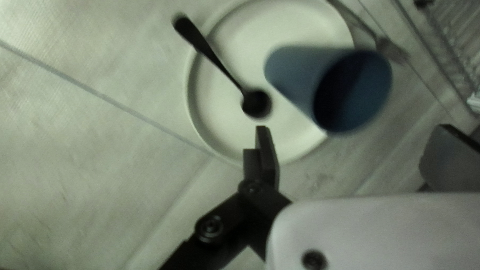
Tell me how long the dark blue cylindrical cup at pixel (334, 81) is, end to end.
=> 0.129 m end to end.
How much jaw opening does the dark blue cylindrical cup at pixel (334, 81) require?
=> It's about 0.079 m across.
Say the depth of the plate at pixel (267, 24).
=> I'd estimate 0.351 m.
